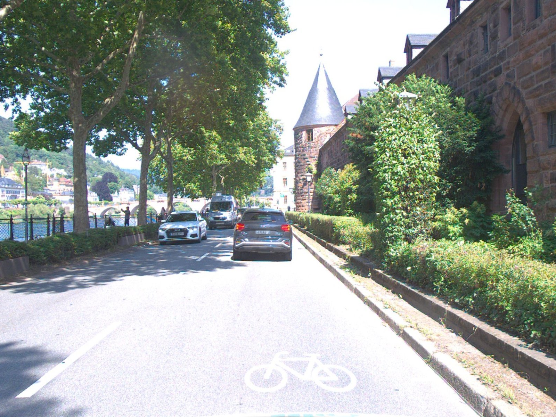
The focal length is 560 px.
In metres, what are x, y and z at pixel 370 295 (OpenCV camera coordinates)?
(1.49, 1.34, 9.02)

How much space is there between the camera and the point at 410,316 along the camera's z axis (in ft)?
23.5

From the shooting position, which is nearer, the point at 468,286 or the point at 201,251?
the point at 468,286

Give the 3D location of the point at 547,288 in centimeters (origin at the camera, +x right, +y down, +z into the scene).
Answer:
(235, 66, 488)

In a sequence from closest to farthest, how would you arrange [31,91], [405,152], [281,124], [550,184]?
1. [405,152]
2. [550,184]
3. [31,91]
4. [281,124]

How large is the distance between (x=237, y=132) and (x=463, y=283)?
45.2 meters

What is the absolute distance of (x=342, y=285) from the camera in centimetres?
1107

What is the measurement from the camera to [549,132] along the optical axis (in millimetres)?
17124

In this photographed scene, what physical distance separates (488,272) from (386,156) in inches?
187

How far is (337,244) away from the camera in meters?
18.0

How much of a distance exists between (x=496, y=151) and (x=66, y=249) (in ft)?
47.5

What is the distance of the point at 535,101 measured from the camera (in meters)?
17.4

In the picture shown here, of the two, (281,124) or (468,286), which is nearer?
(468,286)

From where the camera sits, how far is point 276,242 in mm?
15992

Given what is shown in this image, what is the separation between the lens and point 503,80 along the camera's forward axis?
19.7 m

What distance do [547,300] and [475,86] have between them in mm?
18954

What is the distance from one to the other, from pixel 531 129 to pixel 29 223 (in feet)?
77.0

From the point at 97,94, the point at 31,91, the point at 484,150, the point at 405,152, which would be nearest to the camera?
the point at 405,152

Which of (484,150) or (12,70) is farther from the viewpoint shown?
(12,70)

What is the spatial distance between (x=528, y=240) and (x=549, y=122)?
5215mm

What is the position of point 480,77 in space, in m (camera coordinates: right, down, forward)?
(7.87, -4.86, 21.69)

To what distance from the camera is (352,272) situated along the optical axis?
11.8 m

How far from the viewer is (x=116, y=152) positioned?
52792 mm
